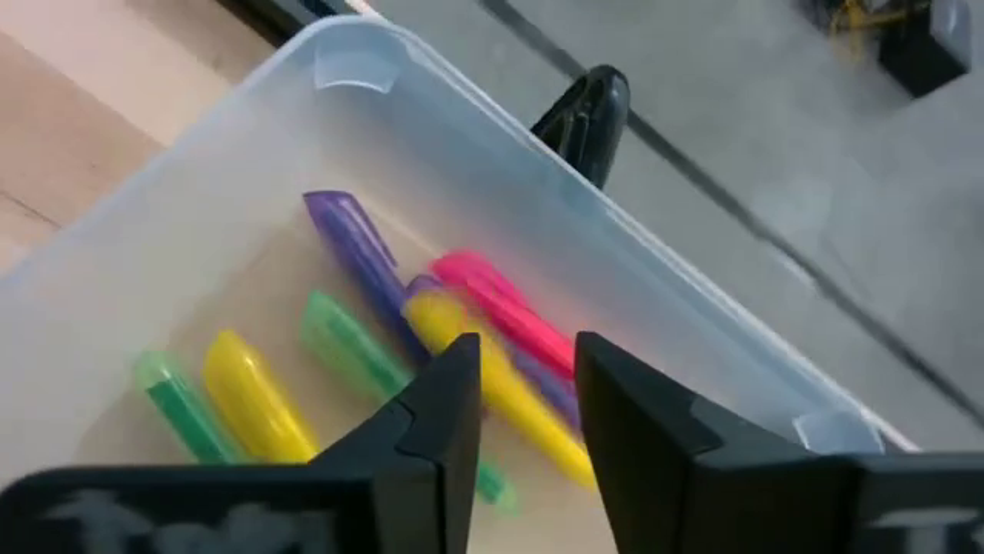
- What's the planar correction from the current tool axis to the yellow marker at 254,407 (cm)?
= left 7.2; down 2.4
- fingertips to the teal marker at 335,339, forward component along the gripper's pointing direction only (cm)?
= 3.4
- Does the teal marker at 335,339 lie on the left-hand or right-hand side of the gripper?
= left
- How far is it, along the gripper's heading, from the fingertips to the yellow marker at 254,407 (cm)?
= 1.5
